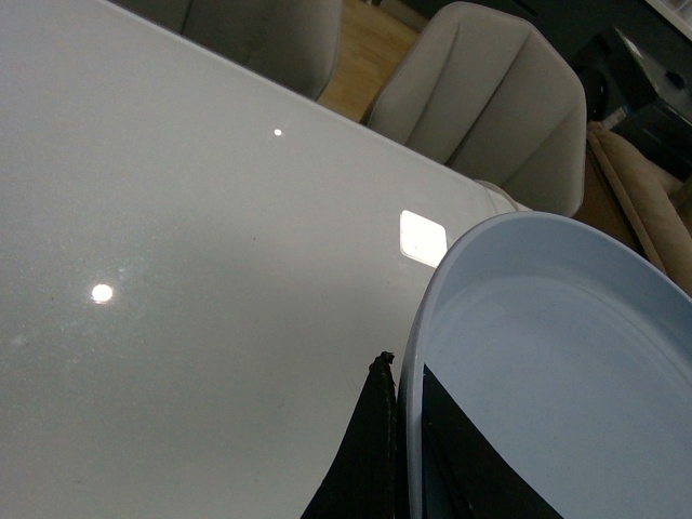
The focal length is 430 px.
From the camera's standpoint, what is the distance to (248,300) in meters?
0.386

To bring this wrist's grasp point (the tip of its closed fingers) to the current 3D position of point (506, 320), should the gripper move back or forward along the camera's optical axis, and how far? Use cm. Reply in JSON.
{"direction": "forward", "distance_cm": 4.7}

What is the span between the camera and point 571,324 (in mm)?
164

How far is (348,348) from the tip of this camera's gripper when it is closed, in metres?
0.315

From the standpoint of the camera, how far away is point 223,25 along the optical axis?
66.2 cm

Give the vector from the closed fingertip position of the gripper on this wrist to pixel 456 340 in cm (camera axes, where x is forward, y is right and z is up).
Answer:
(3.1, 2.5, -0.2)

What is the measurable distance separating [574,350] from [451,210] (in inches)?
19.36

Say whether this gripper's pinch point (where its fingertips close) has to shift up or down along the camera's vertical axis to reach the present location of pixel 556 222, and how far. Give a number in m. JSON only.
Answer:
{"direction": "up", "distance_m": 0.037}

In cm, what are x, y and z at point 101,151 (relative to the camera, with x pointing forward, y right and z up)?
(39.7, -22.7, 10.5)

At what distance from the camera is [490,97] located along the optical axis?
800 millimetres

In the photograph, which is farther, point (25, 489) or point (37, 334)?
point (37, 334)

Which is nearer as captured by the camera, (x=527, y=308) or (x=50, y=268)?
(x=527, y=308)

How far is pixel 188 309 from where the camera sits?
35.3cm

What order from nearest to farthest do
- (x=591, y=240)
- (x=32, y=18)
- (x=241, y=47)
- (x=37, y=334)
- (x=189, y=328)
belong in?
1. (x=591, y=240)
2. (x=37, y=334)
3. (x=189, y=328)
4. (x=32, y=18)
5. (x=241, y=47)

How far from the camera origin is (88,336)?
0.997 feet

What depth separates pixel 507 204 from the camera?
0.718 metres

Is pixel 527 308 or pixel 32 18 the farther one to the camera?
pixel 32 18

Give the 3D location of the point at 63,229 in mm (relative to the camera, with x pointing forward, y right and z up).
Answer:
(339, -223, 28)

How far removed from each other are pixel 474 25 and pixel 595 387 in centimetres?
72.7

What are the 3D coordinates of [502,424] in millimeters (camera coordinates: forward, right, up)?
(127, 46, -47)

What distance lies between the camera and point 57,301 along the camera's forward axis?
0.308m

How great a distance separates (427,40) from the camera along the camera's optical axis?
27.66 inches

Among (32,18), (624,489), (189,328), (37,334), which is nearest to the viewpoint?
(624,489)

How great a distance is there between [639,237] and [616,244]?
4.105ft

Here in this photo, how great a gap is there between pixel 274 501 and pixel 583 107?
2.795ft

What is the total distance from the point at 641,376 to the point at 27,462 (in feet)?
1.062

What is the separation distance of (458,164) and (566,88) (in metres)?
0.231
